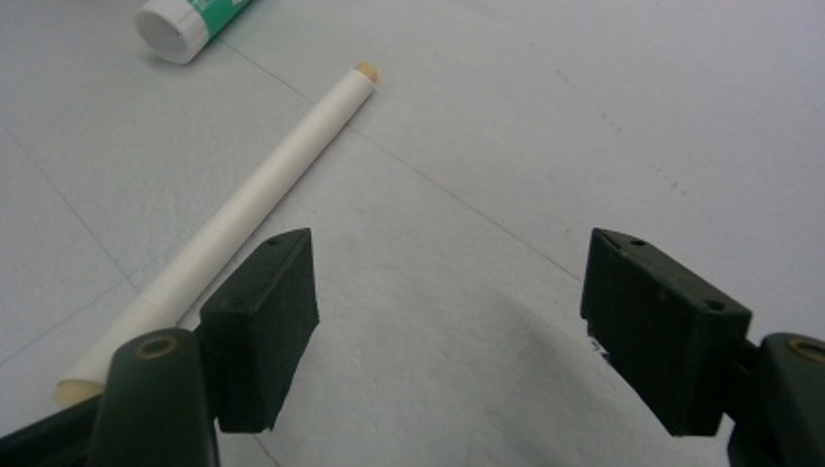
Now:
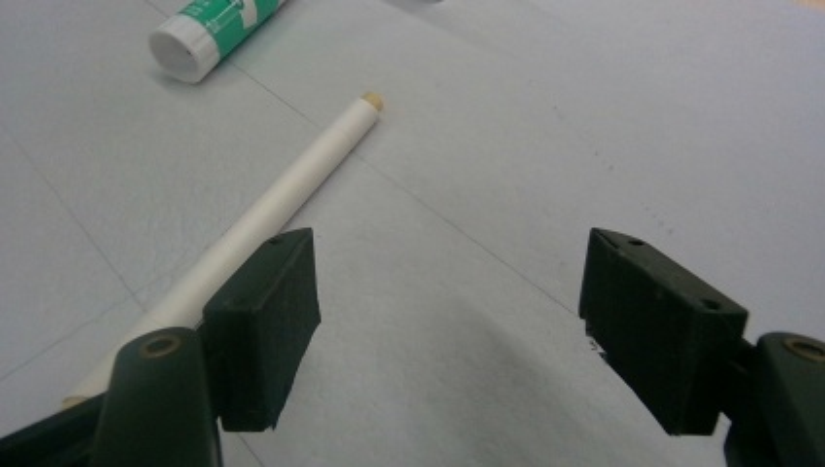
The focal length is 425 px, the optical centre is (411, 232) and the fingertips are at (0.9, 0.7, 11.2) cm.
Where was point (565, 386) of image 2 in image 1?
[573, 356]
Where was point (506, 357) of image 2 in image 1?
[511, 327]
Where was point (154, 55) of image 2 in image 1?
[143, 37]
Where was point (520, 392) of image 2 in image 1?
[526, 363]
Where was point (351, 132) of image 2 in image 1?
[344, 105]
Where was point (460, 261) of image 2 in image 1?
[461, 232]
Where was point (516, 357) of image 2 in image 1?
[521, 327]
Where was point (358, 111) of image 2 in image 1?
[352, 83]
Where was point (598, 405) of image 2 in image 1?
[608, 375]
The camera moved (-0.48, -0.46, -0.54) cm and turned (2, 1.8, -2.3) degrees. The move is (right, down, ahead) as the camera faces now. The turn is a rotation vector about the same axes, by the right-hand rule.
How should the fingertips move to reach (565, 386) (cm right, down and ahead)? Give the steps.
Match in image 1: (573, 356)
Lens distortion: small
With the camera's turn undone = (573, 356) rotated by (-2, -1.8, 2.3) degrees = (554, 377)
Disparity in x = 554 − 565 = -11 px
Pixels from centre = 554 − 411 = 143 px
Depth = (focal length × move right − pixels from centre × move ahead) / disparity = (425 × (-0.48) − 143 × (-0.54)) / (-11) = (-204 − (-77.22)) / (-11) = -126.78 / (-11) = 11.5 cm
Right of the camera = (x − centre x) × depth / focal length = (565 − 411) × 11.5 / 425 = 4.2 cm
Down from the camera = (y − centre y) × depth / focal length = (386 − 232) × 11.5 / 425 = 4.2 cm
From the fingertips = (right, down, depth) − fingertips = (4.2, 4.2, 11.5) − (0.9, 0.7, 11.2) = (3.3, 3.5, 0.3) cm
Would closing now pinch that exact spot? no
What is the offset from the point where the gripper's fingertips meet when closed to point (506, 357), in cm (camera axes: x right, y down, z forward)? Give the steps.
Match in image 1: (511, 327)
Lens distortion: small
With the camera's turn undone = (511, 327) rotated by (-2, -1.8, 2.3) degrees = (494, 346)
Disparity in x = 494 − 506 = -12 px
Pixels from centre = 494 − 411 = 83 px
Depth = (focal length × move right − pixels from centre × move ahead) / disparity = (425 × (-0.48) − 83 × (-0.54)) / (-12) = (-204 − (-44.82)) / (-12) = -159.18 / (-12) = 13.3 cm
Right of the camera = (x − centre x) × depth / focal length = (506 − 411) × 13.3 / 425 = 3.0 cm
Down from the camera = (y − centre y) × depth / focal length = (357 − 232) × 13.3 / 425 = 3.9 cm
From the fingertips = (right, down, depth) − fingertips = (3.0, 3.9, 13.3) − (0.9, 0.7, 11.2) = (2.1, 3.2, 2.1) cm
Would closing now pinch that exact spot? no
